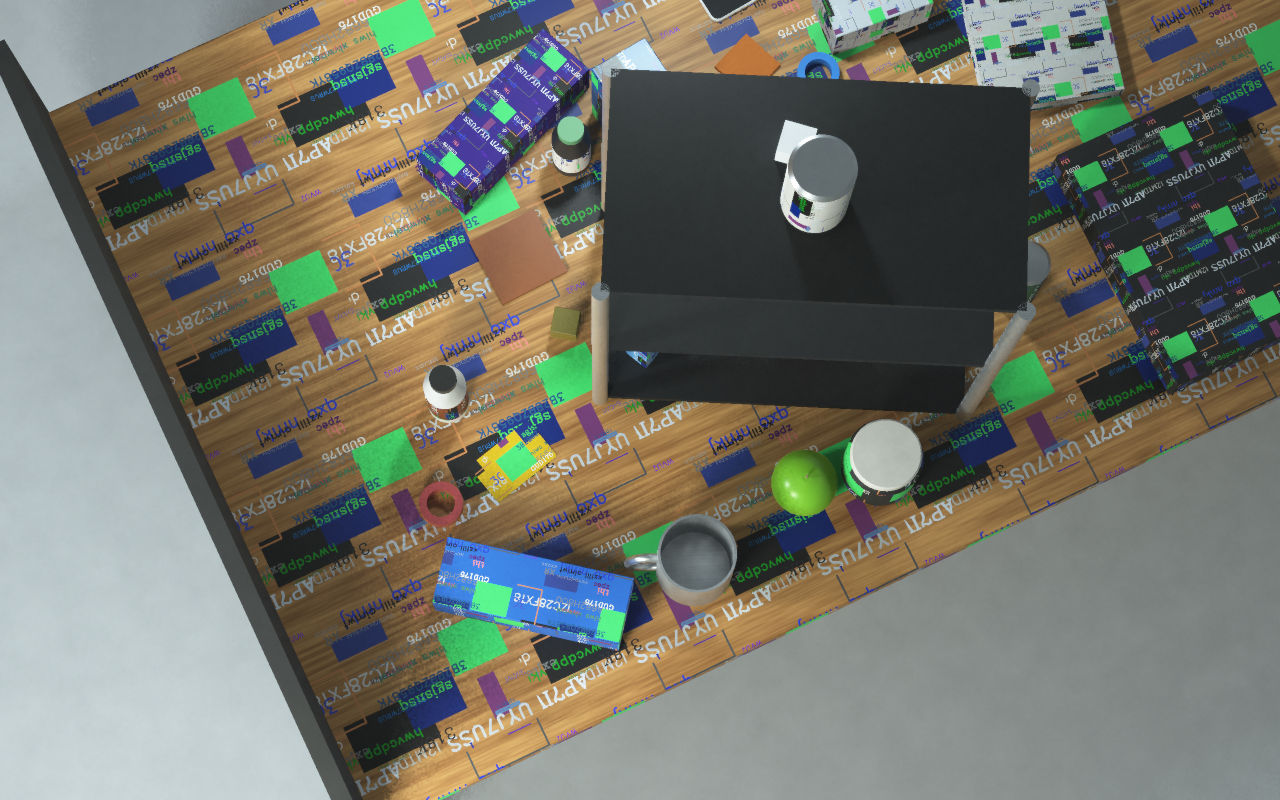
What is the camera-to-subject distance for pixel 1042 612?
3.959m

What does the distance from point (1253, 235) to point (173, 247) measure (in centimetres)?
123.8

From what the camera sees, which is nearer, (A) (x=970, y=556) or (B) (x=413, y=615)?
(B) (x=413, y=615)

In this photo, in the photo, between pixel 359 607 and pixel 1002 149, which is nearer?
pixel 1002 149

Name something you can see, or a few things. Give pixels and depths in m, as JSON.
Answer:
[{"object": "bottle", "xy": [446, 393], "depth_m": 3.245}, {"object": "tile", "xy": [518, 256], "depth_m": 3.398}]

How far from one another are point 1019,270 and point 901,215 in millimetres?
127

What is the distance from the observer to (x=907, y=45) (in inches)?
136.19

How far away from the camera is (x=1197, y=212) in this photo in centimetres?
336.7

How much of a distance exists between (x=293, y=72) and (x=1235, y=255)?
1.108 metres

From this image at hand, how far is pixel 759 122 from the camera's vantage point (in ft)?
9.528

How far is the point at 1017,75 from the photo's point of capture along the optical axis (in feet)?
11.238

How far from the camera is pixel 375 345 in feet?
11.082

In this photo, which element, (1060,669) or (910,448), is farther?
(1060,669)

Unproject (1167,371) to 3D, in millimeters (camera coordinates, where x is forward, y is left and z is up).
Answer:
(3339, -597, 32)

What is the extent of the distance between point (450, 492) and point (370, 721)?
0.271 m

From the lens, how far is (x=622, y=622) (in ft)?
10.649

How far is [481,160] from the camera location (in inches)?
132.03

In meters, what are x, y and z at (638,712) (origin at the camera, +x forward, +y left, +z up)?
(3.924, 0.002, -0.416)
